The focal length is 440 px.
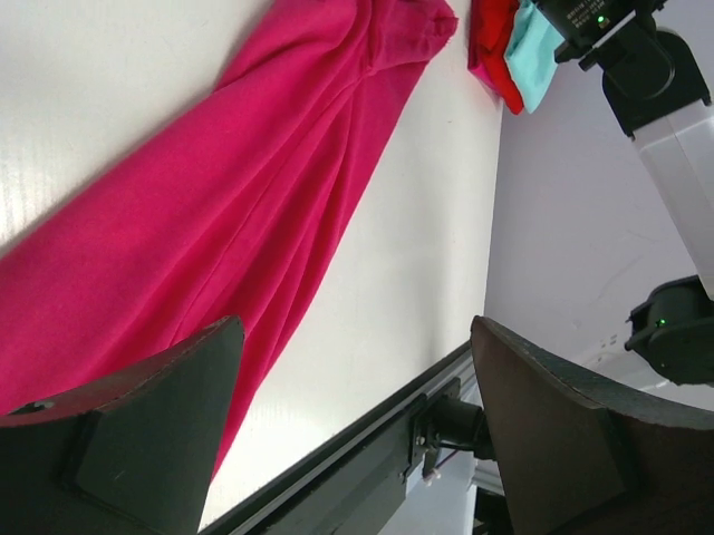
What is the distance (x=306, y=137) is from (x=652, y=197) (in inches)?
27.82

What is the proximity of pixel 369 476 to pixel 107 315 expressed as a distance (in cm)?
37.8

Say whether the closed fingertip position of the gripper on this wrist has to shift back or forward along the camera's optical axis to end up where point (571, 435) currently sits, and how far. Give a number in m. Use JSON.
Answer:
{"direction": "back", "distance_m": 0.071}

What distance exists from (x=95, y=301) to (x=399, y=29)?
13.77 inches

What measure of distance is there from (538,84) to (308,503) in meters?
0.678

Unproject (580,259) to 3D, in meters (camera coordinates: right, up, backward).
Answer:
(0.417, 0.029, -0.821)

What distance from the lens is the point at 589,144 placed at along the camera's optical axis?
793mm

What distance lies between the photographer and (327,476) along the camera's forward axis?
418 mm

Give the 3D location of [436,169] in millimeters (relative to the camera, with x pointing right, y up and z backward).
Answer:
(100, 136, -568)

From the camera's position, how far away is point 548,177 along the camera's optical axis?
0.834m

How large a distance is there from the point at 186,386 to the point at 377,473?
0.459 meters

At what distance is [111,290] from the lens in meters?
0.203

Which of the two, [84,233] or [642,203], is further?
[642,203]

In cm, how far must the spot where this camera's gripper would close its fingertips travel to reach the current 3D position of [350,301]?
26.5

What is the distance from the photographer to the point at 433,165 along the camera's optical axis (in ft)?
1.817

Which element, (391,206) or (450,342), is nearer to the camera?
(391,206)

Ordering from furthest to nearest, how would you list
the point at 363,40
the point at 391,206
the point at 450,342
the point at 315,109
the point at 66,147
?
the point at 450,342 > the point at 391,206 > the point at 363,40 > the point at 315,109 > the point at 66,147

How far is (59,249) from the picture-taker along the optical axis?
0.183 meters

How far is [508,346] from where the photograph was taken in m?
0.113

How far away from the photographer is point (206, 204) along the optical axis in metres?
0.241

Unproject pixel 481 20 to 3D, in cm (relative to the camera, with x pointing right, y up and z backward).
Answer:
(16.8, 35.1, -59.8)

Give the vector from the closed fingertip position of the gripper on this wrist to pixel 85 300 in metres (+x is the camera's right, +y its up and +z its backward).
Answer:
(-0.121, 0.006, -0.045)

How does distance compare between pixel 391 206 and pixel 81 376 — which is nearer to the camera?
pixel 81 376

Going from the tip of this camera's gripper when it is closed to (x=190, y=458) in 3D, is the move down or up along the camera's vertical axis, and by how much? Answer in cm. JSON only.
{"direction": "down", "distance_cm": 2.7}

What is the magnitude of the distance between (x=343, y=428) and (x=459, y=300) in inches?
14.17

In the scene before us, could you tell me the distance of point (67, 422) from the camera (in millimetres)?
62

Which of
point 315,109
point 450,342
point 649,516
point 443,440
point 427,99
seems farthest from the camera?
point 450,342
